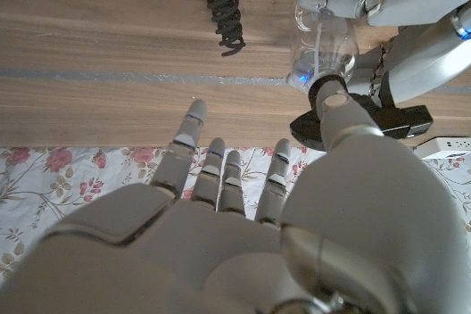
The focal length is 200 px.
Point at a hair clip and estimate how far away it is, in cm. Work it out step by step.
Location: (224, 21)
Opposite edges: (216, 28), (241, 24)
Apparent span = √((241 − 216)² + (28 − 24)²) = 25 px
True span ≈ 2.7 cm
Distance from the camera = focal length × true span ÷ apparent span = 200 × 2.7 ÷ 25 = 21.6 cm
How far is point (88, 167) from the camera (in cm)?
53.1
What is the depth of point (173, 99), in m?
0.38
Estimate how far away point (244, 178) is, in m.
0.58
